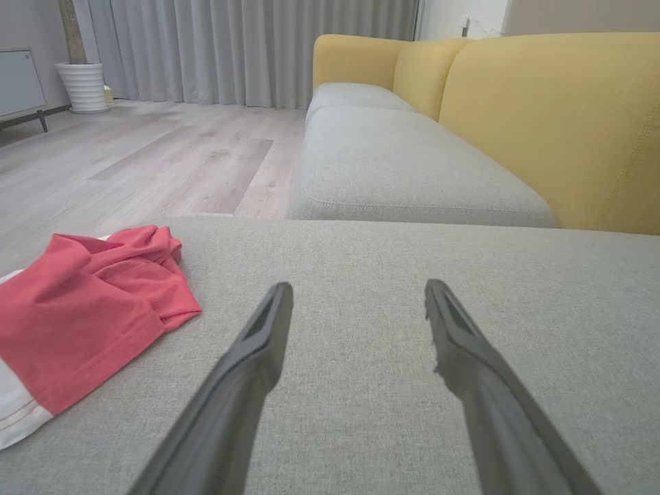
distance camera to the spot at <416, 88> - 193.5 centimeters
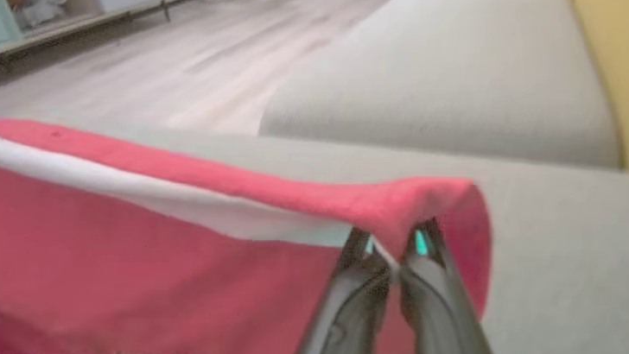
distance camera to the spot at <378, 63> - 73.1 centimeters
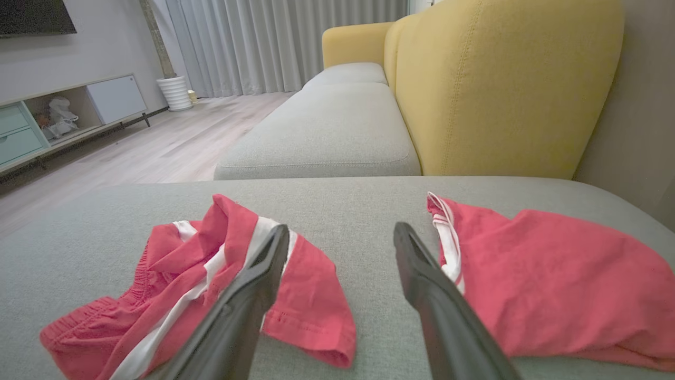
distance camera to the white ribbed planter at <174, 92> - 303.8 centimeters
